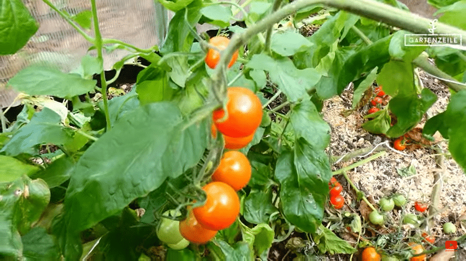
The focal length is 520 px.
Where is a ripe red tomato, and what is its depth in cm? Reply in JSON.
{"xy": [239, 113], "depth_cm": 26.8}
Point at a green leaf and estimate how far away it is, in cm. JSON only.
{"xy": [131, 163], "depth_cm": 27.6}
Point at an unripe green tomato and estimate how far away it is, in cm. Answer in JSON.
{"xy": [169, 230], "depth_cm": 36.9}
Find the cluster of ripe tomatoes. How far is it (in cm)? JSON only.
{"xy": [228, 166], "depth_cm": 32.7}
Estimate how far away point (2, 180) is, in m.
0.34
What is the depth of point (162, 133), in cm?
27.8
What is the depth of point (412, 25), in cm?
31.5
